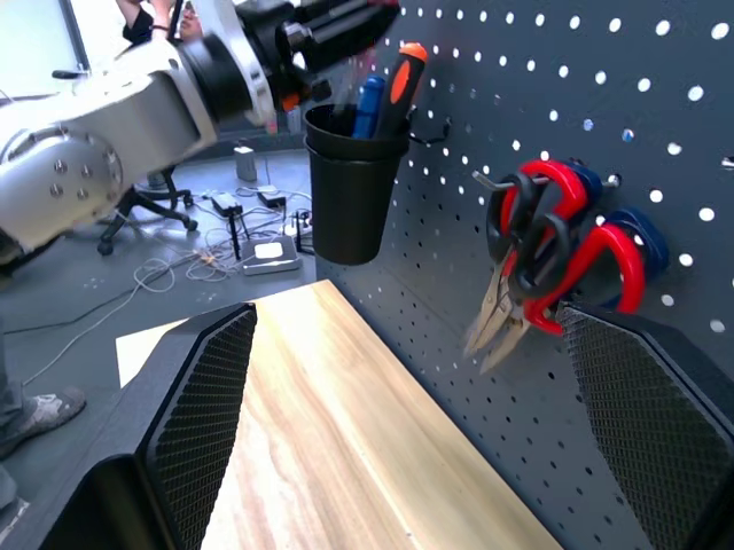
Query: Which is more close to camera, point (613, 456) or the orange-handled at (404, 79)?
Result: Point (613, 456)
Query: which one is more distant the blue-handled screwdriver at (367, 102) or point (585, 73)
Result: The blue-handled screwdriver at (367, 102)
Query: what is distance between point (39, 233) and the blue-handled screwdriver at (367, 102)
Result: Approx. 24.8 cm
